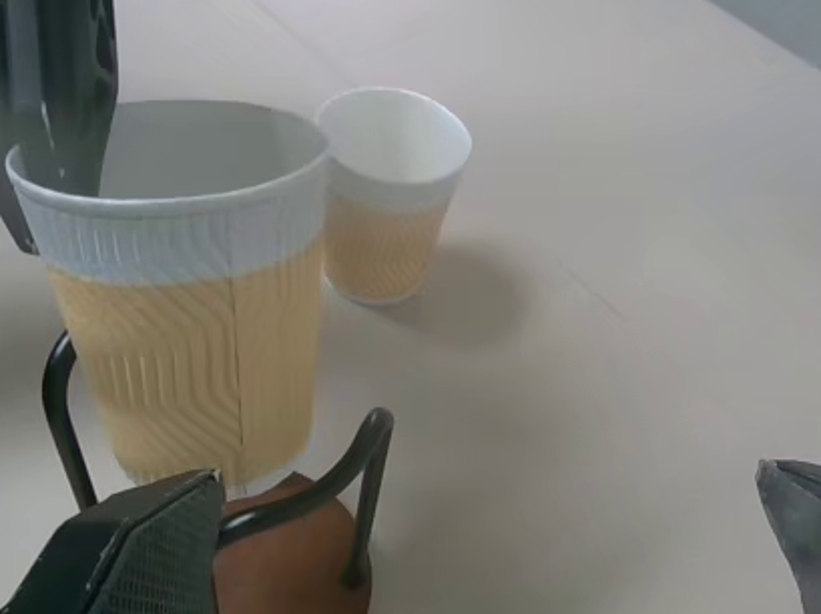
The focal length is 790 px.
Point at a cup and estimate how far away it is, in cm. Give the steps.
Position in the image: (398, 149)
Endpoints: (392, 89), (403, 297)
Apparent span = √((403 - 392)² + (297 - 89)²) = 208 px
Actual span ≈ 10.2 cm
Distance from the camera = focal length · actual span / apparent span = 790 · 10.2 / 208 = 38.7 cm
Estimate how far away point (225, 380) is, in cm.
18.6
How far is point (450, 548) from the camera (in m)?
0.327
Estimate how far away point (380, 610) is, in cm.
30.9
